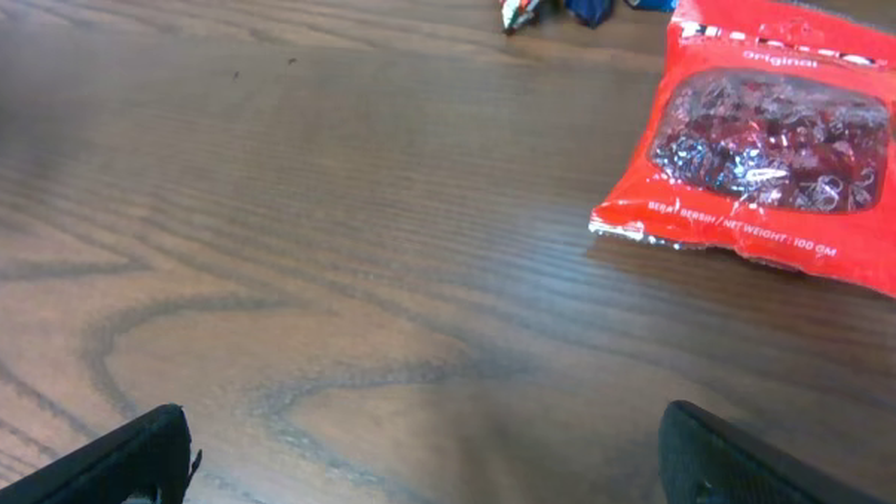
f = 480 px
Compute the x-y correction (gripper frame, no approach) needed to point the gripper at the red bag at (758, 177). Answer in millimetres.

129 mm to the right and 26 mm up

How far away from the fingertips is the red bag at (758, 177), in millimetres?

170 mm

